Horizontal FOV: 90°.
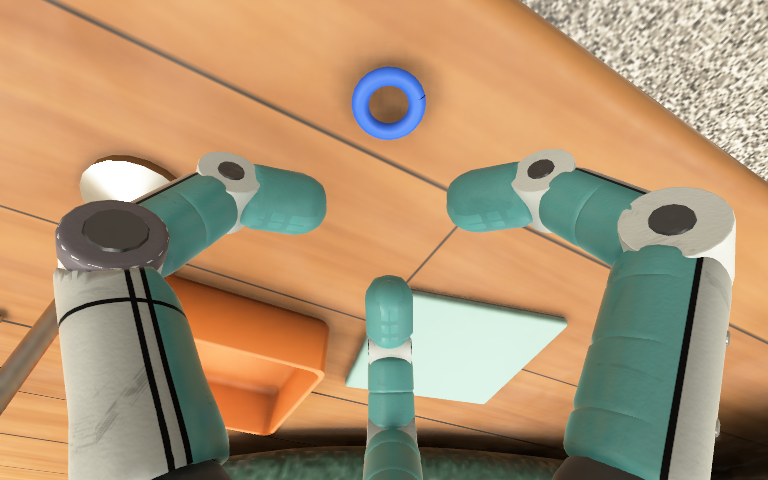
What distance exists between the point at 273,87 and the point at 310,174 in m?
0.044

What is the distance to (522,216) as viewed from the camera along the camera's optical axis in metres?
0.087

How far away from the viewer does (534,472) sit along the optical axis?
387mm

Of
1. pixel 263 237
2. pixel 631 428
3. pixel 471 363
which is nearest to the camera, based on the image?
pixel 631 428

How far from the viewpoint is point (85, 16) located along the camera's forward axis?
14.2 centimetres

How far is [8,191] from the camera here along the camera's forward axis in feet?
0.640

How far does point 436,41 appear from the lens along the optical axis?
0.149 m

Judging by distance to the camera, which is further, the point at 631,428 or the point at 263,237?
the point at 263,237

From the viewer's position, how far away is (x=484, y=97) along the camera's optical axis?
16.4cm

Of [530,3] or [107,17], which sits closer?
[107,17]

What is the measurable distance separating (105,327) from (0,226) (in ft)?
0.769

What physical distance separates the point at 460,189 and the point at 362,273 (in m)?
0.153

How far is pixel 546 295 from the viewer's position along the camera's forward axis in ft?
0.837

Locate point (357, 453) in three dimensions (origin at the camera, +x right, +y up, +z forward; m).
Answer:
(-0.026, -0.210, 0.381)

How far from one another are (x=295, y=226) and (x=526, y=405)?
35.5 centimetres

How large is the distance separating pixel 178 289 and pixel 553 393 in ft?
1.054

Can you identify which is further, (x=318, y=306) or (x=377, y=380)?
(x=318, y=306)

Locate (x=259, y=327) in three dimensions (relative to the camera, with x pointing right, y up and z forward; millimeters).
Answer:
(-77, -54, 240)

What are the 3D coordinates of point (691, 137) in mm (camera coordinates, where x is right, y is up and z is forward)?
(145, 48, 183)

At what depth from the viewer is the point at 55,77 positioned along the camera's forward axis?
0.157m

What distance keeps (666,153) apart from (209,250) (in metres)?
0.243

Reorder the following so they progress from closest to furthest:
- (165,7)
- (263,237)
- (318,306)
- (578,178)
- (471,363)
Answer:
(578,178), (165,7), (263,237), (318,306), (471,363)

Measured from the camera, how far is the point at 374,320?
4.78 inches
